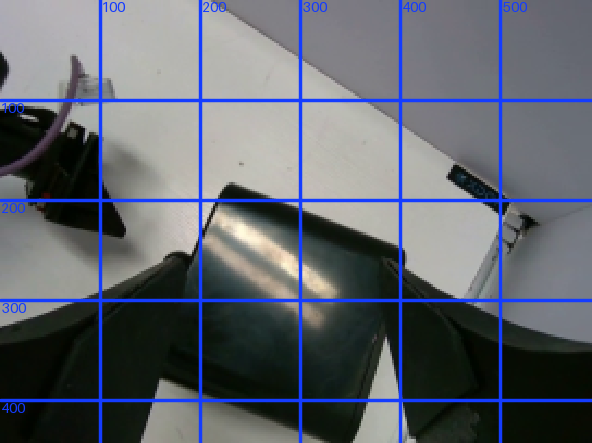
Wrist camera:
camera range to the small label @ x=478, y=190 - 23.0 inches
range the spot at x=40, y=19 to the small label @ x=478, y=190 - 30.0 inches
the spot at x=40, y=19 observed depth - 22.9 inches
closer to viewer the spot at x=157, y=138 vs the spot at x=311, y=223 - the spot at x=311, y=223
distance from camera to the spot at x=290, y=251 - 13.3 inches
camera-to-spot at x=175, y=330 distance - 12.1 inches
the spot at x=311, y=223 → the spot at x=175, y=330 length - 6.1 inches
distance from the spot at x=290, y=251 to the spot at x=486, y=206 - 15.6 inches
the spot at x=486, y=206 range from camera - 22.8 inches
